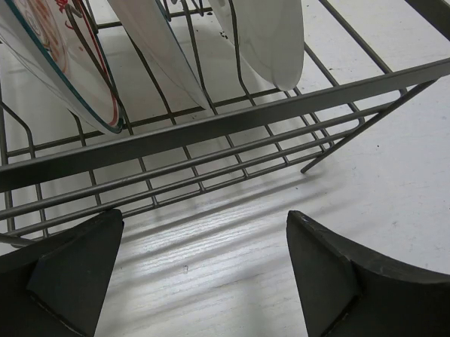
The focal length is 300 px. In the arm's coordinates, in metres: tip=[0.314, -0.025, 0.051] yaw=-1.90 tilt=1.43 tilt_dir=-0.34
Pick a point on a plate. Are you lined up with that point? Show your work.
Plate: pixel (269, 26)
Going straight down, the gripper lands at: (196, 247)
Offset right in the picture ≈ 0.028 m
Offset up in the picture ≈ 0.086 m
Picture right, in the arm's axes = (cos(yaw), sin(yaw)) = (cos(-1.90), sin(-1.90)) = (-0.323, -0.946)
Picture up, in the arm's axes = (-sin(yaw), cos(yaw)) = (0.946, -0.323)
Move = offset right · picture right + offset up · picture up = 0.028 · (-0.323, -0.946) + 0.086 · (0.946, -0.323) = (0.072, -0.054) m
Goal = tip + move = (0.314, -0.025) + (0.072, -0.054) = (0.386, -0.079) m
Length of the move = √(0.072² + (-0.054)²) = 0.090 m
Lined up (within 0.02 m)? 0.090 ≥ 0.02, so no
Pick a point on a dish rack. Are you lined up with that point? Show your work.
Dish rack: pixel (3, 179)
Going straight down, the gripper lands at: (196, 247)
Offset right in the picture ≈ -0.066 m
Offset up in the picture ≈ -0.015 m (measured in the arm's xy plane; from this camera angle, the point appears above the landing spot)
Picture right, in the arm's axes = (cos(yaw), sin(yaw)) = (cos(-1.90), sin(-1.90)) = (-0.323, -0.946)
Picture up, in the arm's axes = (-sin(yaw), cos(yaw)) = (0.946, -0.323)
Move = offset right · picture right + offset up · picture up = -0.066 · (-0.323, -0.946) + (-0.015) · (0.946, -0.323) = (0.007, 0.067) m
Goal = tip + move = (0.314, -0.025) + (0.007, 0.067) = (0.321, 0.042) m
Length of the move = √(0.007² + 0.067²) = 0.067 m
Lined up (within 0.02 m)? 0.067 ≥ 0.02, so no
